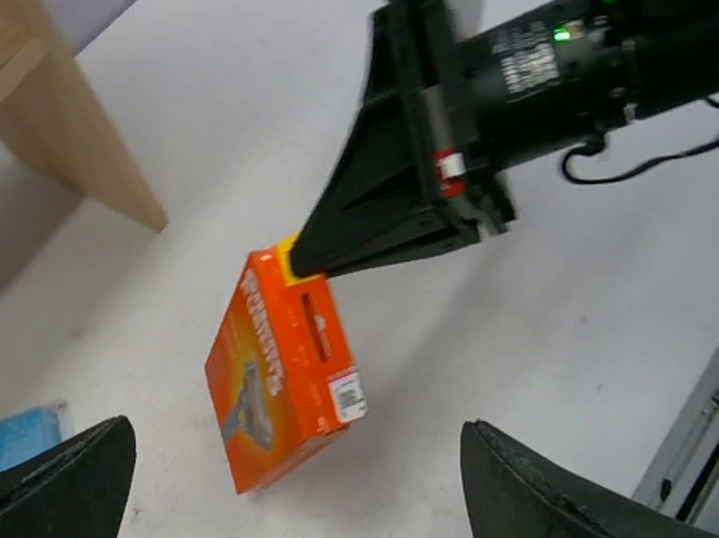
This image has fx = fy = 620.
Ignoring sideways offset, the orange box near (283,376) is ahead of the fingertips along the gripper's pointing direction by four inches.
